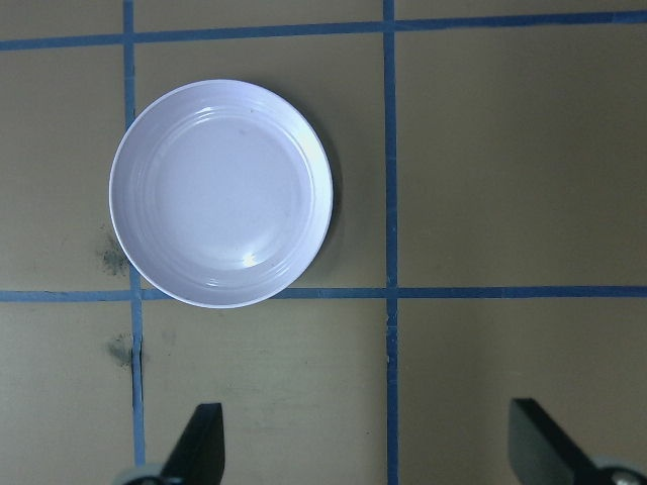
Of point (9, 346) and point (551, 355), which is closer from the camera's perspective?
point (551, 355)

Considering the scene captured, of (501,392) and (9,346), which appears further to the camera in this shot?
(9,346)

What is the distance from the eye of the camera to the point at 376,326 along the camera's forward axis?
1.398 ft

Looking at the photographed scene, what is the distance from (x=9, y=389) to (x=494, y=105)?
0.532m

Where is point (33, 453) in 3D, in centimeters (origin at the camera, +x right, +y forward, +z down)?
(-29.0, 45.5, 20.9)

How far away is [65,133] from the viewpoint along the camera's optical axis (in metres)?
0.442

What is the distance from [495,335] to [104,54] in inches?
17.49

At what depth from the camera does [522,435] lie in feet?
0.444

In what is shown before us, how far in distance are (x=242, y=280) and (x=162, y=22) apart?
250 mm

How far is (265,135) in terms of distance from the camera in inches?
16.70

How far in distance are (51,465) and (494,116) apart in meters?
0.534

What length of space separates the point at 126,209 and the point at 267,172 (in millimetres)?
130

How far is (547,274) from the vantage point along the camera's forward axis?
41.4 centimetres

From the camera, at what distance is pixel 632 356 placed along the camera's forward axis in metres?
0.410

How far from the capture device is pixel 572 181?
0.409 metres

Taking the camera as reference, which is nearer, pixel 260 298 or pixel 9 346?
pixel 260 298

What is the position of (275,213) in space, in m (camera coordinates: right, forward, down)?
(-0.049, 0.427, -0.024)

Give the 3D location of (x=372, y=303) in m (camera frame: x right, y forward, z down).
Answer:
(0.039, 0.426, 0.058)

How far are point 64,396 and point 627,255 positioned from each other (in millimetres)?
537

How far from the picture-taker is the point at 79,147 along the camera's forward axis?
0.441 metres

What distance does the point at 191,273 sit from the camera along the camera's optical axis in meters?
0.430
